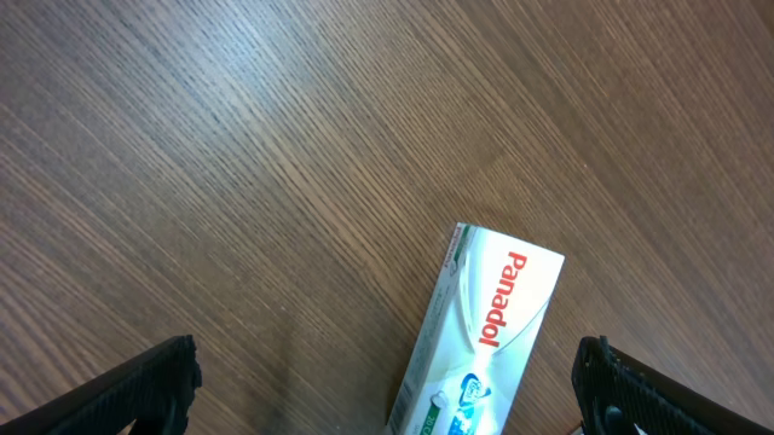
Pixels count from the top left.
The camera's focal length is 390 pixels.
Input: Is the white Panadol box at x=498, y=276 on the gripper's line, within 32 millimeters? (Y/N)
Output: N.
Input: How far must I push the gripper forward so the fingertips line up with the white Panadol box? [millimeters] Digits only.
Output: 88
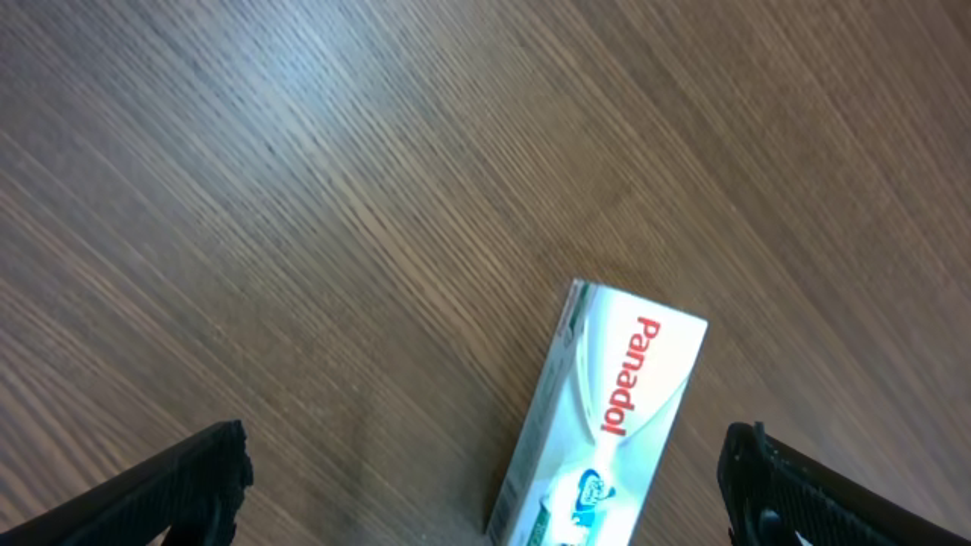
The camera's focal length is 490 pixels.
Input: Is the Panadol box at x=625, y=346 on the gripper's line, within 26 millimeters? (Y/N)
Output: N.
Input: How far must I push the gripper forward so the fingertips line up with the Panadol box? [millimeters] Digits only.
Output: 88
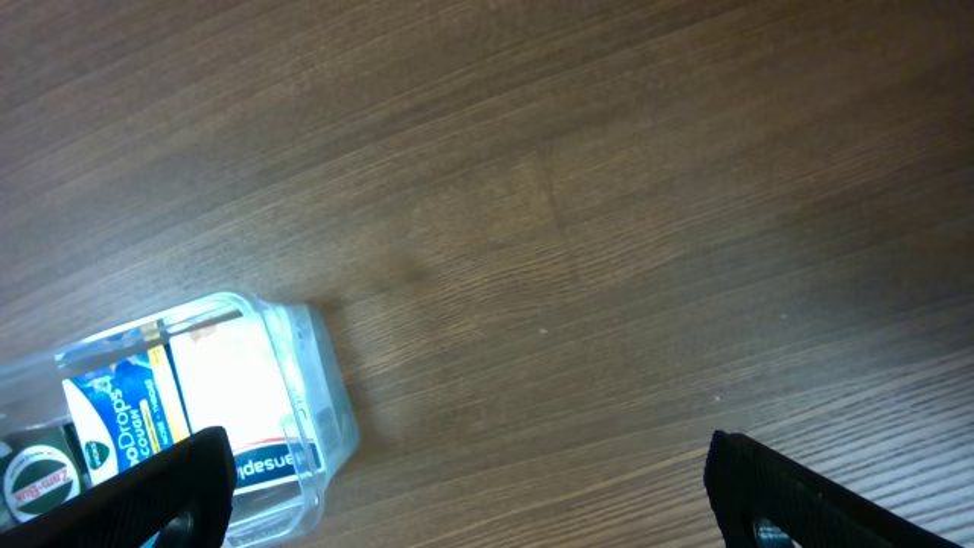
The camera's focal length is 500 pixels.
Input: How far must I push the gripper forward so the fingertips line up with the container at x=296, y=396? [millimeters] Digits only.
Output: 173
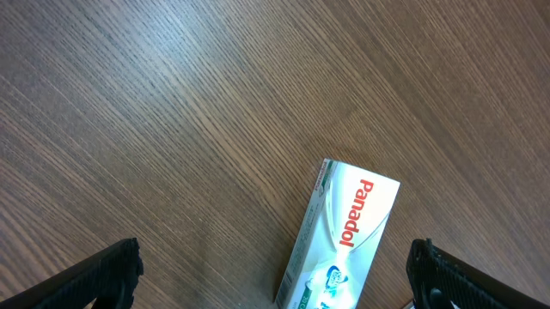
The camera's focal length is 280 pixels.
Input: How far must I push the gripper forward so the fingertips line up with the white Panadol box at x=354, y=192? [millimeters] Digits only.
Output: 89
